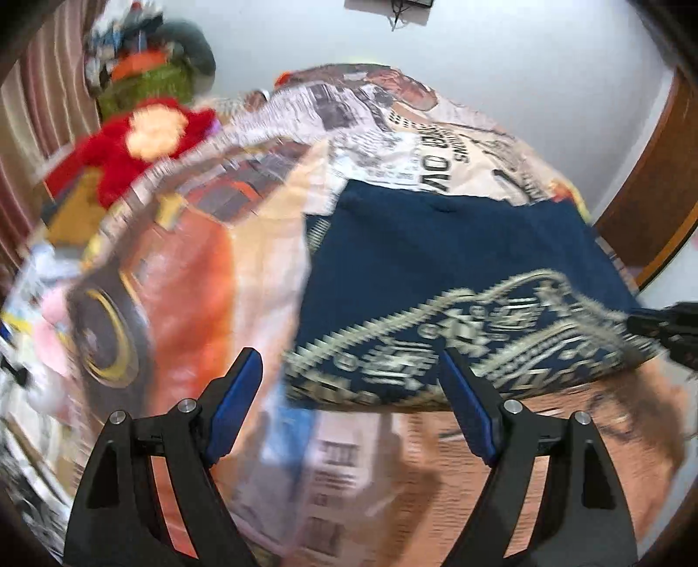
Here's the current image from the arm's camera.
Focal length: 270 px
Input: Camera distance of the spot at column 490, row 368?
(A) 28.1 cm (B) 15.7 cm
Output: (B) 15.7 cm
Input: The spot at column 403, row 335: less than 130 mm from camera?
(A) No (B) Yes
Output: (A) No
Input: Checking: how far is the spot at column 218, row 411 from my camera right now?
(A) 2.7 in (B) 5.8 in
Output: (A) 2.7 in
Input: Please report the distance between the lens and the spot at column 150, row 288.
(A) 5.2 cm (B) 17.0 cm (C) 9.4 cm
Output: (B) 17.0 cm
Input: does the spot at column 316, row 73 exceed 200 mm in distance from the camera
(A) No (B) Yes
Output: (B) Yes
